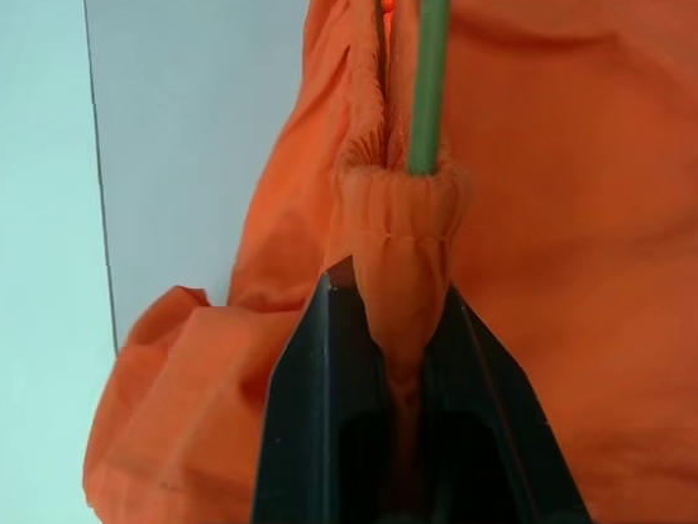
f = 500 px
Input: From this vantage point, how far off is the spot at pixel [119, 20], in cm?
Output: 34.1
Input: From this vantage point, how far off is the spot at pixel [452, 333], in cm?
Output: 6.7
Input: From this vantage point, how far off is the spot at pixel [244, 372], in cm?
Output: 9.5
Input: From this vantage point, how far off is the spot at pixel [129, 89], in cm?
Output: 32.3
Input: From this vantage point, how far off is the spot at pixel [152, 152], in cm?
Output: 30.4
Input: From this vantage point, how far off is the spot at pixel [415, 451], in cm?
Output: 6.6
